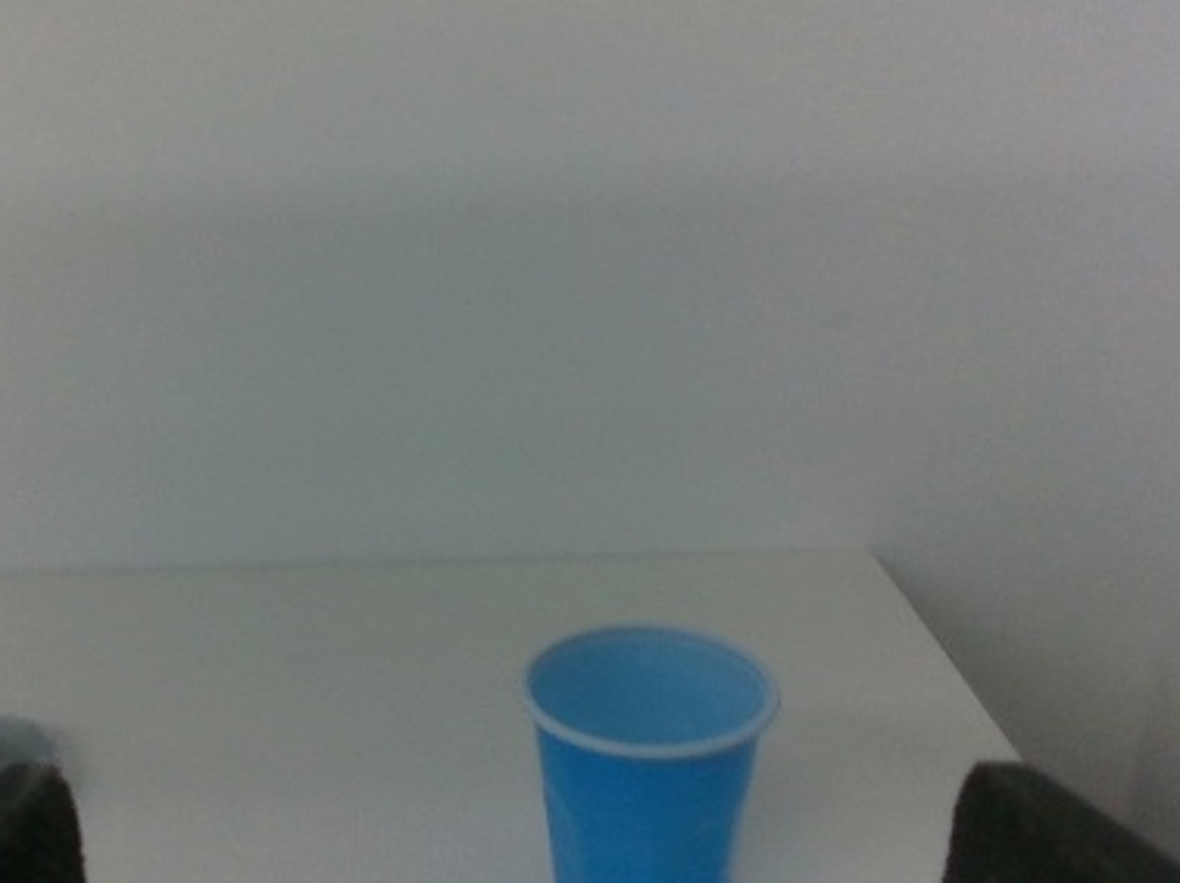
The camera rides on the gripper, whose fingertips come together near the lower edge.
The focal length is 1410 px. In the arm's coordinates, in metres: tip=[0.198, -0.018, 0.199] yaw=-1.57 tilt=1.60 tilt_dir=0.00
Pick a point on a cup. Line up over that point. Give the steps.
Cup: at (650, 697)
Spot straight below the gripper: below the image
Offset right in the image ≈ 0.050 m
Offset up in the image ≈ 0.277 m
Image right, in the arm's axes = (cos(yaw), sin(yaw)) = (cos(-1.57), sin(-1.57)) = (0.001, -1.000)
Image up, in the arm's axes = (-sin(yaw), cos(yaw)) = (1.000, 0.001)
Move = offset right · image right + offset up · image up = 0.050 · (0.001, -1.000) + 0.277 · (1.000, 0.001) = (0.277, -0.050) m
New position = tip + move = (0.198, -0.018) + (0.277, -0.050) = (0.475, -0.068) m
Distance to move = √(0.277² + (-0.050)²) = 0.281 m
Lined up already (within 0.02 m)? 0.281 ≥ 0.02, so no
